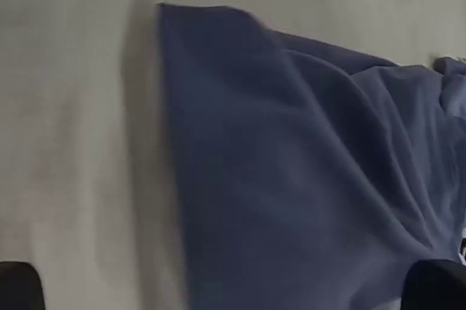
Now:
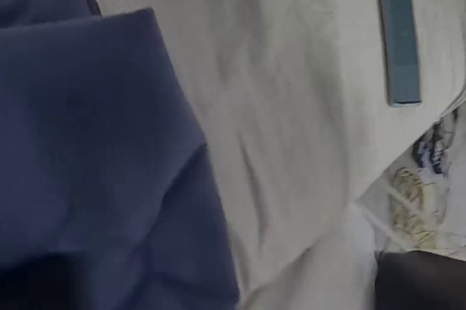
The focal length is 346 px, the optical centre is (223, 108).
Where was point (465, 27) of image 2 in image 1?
out of view
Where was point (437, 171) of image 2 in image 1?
out of view
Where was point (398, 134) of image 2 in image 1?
out of view
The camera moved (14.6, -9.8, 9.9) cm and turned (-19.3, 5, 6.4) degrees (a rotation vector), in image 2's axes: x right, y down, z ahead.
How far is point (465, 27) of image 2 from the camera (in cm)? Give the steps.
In image 1: out of view, so can't triangulate
Depth by eye ≈ 50.4 cm
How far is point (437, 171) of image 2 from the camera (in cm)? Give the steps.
In image 1: out of view, so can't triangulate
Depth by eye ≈ 161.9 cm
